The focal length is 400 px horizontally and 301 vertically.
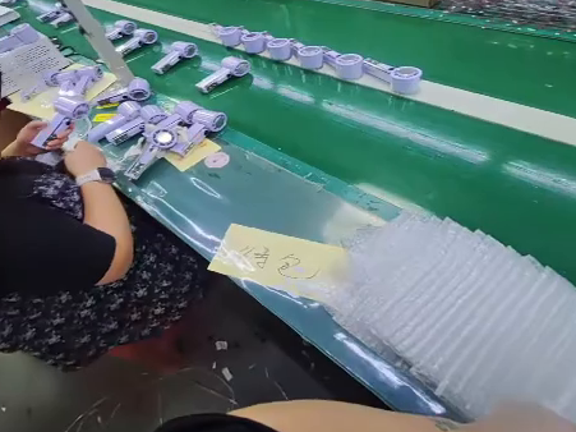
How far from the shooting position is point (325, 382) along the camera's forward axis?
135.6 cm

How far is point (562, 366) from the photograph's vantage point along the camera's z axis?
580 mm

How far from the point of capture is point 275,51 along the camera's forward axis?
96.6cm

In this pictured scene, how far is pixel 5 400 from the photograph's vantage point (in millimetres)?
1387

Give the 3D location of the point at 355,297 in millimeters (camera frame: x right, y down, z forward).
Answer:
(81, 132, 620)

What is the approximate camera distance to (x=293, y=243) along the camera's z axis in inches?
28.57

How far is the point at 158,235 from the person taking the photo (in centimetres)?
91.9

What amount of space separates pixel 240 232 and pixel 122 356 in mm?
881

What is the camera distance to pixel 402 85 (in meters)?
0.888

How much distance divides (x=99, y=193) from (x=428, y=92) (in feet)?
2.480

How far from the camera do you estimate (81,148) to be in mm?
768

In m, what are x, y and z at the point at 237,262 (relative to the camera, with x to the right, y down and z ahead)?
(-0.088, 0.093, 0.708)

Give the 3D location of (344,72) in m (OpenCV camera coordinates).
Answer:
(0.145, -0.459, 0.934)

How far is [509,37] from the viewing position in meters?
1.088
